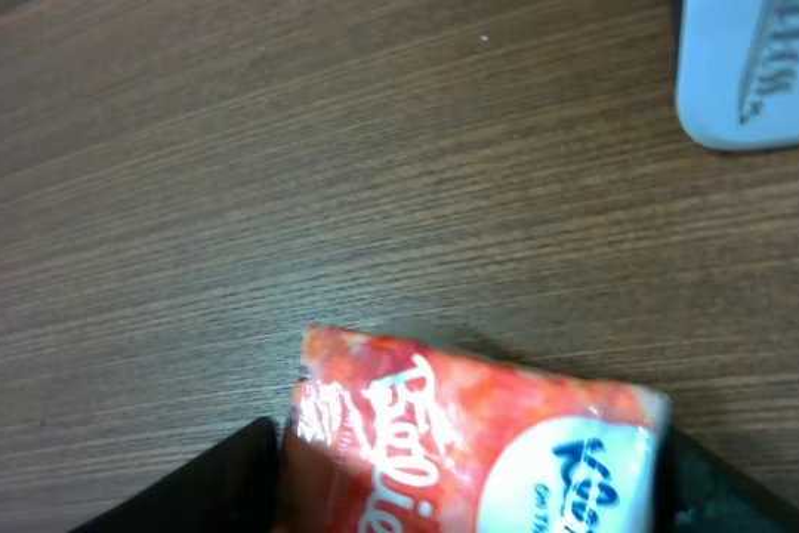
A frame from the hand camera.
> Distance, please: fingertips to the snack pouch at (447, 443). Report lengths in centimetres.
That's about 2 centimetres.
